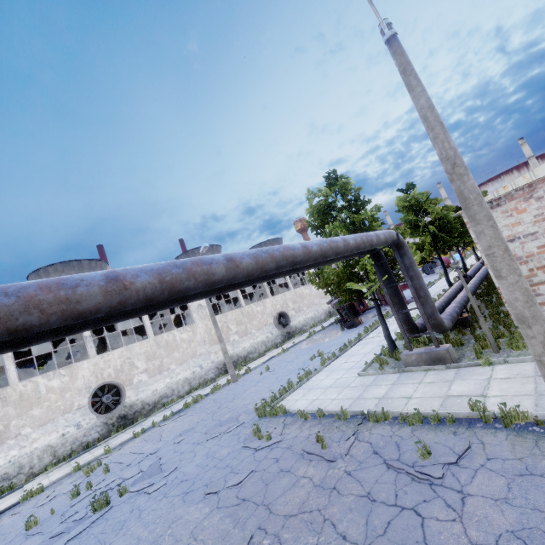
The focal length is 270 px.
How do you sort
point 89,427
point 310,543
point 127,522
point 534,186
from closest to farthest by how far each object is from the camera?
1. point 310,543
2. point 127,522
3. point 534,186
4. point 89,427

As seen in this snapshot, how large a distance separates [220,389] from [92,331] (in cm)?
2445

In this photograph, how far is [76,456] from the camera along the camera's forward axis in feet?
53.5

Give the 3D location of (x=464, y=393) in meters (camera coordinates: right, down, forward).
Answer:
(5.34, 3.37, 7.57)

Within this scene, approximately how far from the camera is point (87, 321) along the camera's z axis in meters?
4.05

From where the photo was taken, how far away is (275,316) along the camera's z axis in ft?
101

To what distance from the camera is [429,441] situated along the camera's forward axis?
20.6 feet

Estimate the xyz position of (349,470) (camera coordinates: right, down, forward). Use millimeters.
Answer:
(1792, 4603, 6336)

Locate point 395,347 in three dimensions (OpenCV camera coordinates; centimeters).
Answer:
(563, 341, 1247)

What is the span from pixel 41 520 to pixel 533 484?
14.6 metres

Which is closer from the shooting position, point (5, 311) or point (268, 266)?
point (5, 311)

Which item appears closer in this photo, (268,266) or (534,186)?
(268,266)

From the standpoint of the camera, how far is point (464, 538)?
3.99 m

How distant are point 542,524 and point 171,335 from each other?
22.9m

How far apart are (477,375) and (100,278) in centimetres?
1025

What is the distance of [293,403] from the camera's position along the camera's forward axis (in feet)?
38.8

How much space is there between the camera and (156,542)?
6.42 meters

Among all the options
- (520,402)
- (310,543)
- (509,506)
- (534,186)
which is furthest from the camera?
(534,186)

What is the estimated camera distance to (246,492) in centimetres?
696

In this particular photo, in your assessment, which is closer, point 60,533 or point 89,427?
point 60,533

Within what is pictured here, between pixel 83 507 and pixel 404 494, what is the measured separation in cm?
1099

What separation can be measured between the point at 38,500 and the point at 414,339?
18.6 metres

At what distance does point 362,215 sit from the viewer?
40.3 feet
